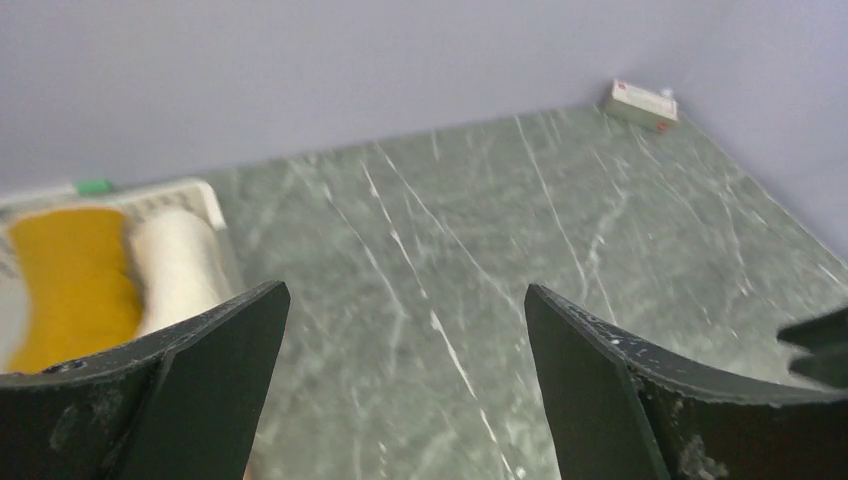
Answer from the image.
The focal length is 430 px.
Q1. Along the tool's pointing axis, how far past the tip is the mustard-yellow towel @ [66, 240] in centimetres?
A1. approximately 14.0 cm

Q2. If I wanted my jaws lined up with the mustard-yellow towel, how far would I slide sideways in centimetres?
A2. left by 29.0 cm

